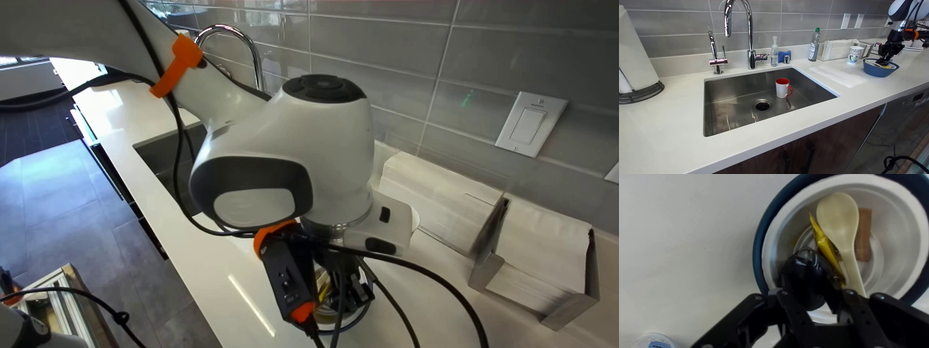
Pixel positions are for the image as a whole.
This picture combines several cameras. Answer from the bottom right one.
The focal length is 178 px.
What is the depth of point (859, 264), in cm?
20.1
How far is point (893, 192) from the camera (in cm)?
15.0
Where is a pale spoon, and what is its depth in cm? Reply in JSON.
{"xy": [838, 215], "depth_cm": 16.4}
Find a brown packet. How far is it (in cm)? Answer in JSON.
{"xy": [863, 234], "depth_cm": 17.5}
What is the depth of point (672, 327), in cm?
29.1
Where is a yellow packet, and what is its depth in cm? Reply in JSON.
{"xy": [823, 243], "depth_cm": 17.8}
